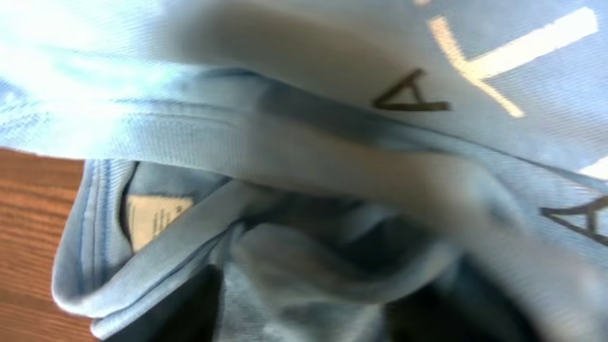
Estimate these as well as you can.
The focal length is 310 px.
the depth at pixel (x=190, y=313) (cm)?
The depth is 7 cm.

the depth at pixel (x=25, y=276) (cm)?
The depth is 18 cm.

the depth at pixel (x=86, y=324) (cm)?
The depth is 18 cm.

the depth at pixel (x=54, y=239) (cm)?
The depth is 16 cm.

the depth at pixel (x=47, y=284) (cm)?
The depth is 17 cm.

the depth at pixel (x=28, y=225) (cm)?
The depth is 17 cm.

